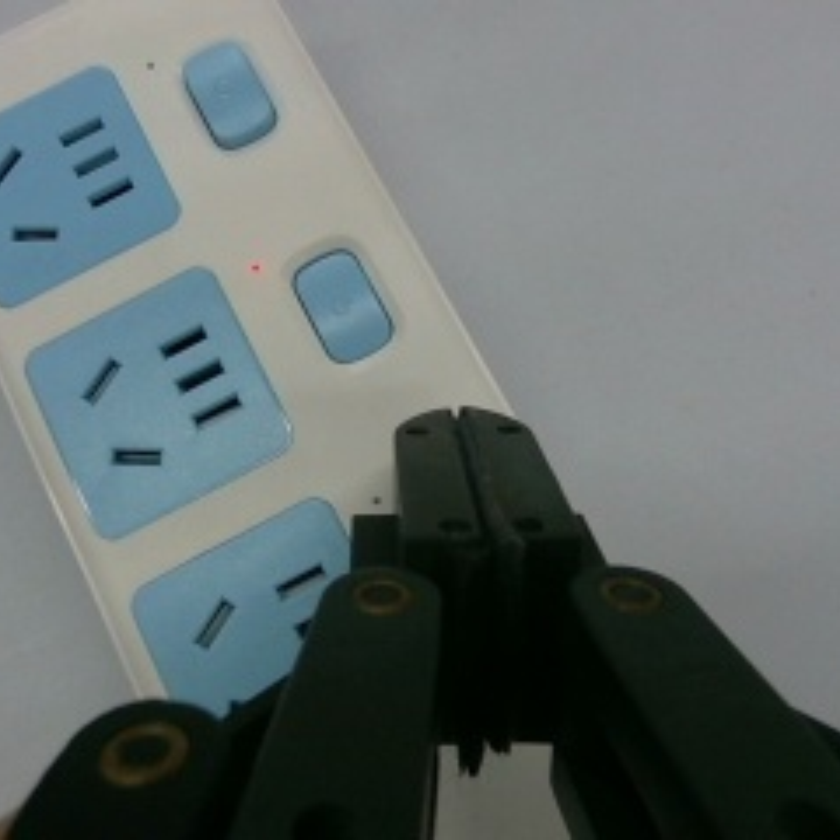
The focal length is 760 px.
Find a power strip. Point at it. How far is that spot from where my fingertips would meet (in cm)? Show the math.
Where the fingertips would meet: at (460, 471), depth ≈ 11.4 cm
Power strip: at (218, 323), depth ≈ 12.2 cm
Ahead = object depth - fingertip depth = 12.2 - 11.4 = 0.8 cm
Right of the fingertips ≈ -3.8 cm
Down from the fingertips ≈ -2.3 cm
Total distance = sqrt(ahead^2 + right^2 + down^2) = sqrt(0.8^2 + (-3.8)^2 + (-2.3)^2) = 4.5 cm
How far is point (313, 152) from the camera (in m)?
0.127
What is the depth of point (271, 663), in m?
0.112
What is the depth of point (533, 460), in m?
0.091
